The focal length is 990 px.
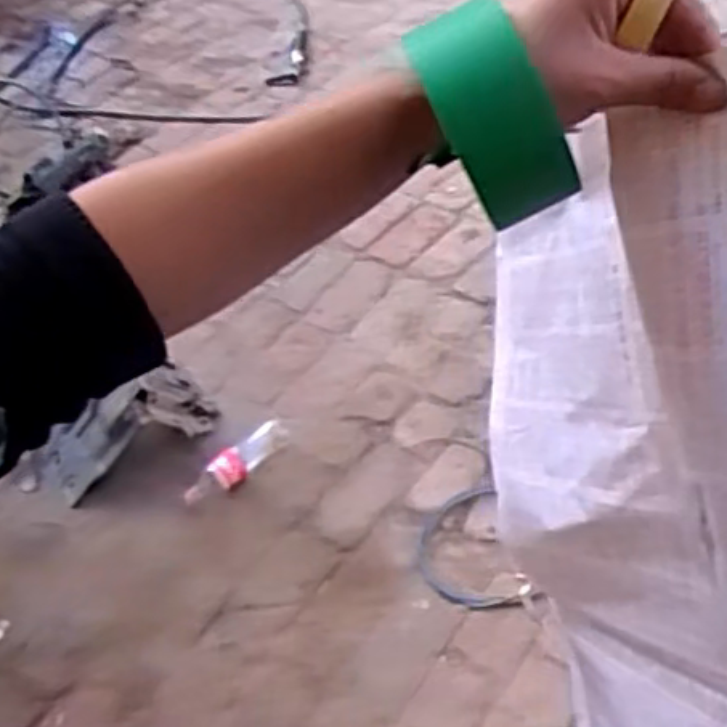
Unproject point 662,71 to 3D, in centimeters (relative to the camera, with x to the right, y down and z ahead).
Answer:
(13.1, -12.8, 42.7)

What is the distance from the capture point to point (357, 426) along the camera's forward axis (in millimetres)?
1973

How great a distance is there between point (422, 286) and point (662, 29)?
178.9 cm

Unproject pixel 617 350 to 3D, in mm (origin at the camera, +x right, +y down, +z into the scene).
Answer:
(169, -9, 647)

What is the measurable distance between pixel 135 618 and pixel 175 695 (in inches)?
6.49

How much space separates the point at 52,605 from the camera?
1.710m

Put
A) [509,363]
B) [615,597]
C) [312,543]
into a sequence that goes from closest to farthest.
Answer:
[615,597], [509,363], [312,543]

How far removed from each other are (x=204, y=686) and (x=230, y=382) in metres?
0.686

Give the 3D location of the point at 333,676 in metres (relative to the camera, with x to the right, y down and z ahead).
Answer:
(-0.049, 0.508, 1.605)

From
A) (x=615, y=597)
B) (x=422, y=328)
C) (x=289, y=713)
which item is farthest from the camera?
(x=422, y=328)

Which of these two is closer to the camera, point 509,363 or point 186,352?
point 509,363

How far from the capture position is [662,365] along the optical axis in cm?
46.5

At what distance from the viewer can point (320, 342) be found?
2.160 metres

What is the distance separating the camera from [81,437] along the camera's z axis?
191.4cm

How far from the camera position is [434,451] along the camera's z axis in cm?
190.5

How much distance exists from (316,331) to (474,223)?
0.458 meters

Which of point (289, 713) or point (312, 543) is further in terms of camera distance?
point (312, 543)

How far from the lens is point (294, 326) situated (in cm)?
220.9

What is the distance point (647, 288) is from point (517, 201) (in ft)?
0.246

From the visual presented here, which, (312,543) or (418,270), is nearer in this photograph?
(312,543)

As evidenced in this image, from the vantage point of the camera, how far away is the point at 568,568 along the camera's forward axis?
0.765 meters

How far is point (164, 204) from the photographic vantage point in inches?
18.10

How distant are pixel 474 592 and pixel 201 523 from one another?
0.520m
